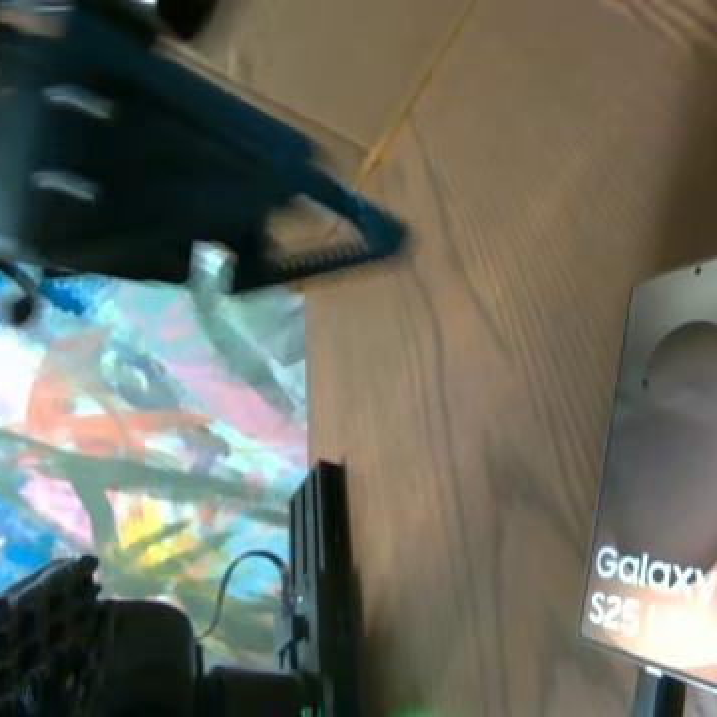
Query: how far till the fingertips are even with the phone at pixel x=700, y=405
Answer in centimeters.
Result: 14.9
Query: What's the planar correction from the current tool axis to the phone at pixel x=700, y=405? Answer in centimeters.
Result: 11.8 to the right / 5.0 down
